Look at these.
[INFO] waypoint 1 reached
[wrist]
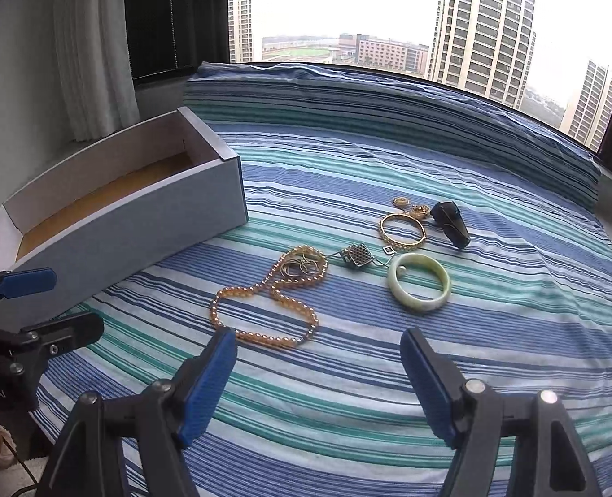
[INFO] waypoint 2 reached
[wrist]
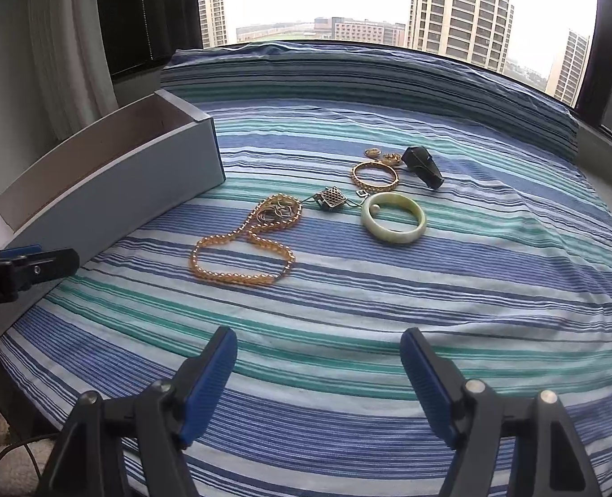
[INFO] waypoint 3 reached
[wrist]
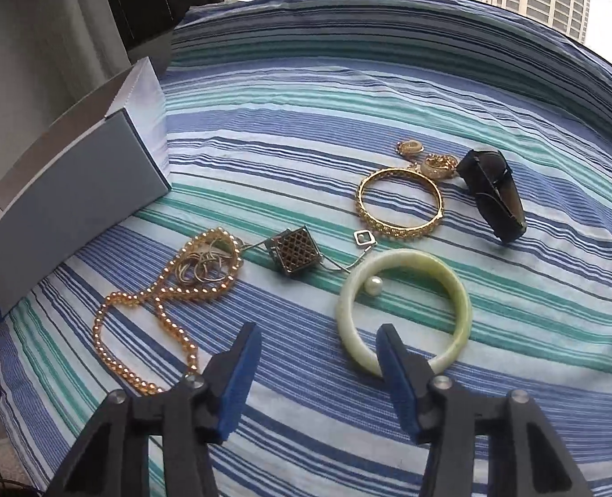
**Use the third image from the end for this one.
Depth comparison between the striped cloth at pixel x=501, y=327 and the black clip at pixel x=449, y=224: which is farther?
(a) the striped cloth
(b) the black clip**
(b)

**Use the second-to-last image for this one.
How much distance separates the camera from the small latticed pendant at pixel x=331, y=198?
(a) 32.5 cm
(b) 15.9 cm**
(a)

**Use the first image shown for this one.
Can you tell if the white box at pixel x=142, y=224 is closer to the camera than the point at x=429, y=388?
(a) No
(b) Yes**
(a)

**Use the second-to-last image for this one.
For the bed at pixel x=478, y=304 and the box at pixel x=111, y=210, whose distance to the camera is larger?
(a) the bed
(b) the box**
(b)

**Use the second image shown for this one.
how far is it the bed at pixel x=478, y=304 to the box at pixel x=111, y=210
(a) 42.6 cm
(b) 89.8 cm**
(a)

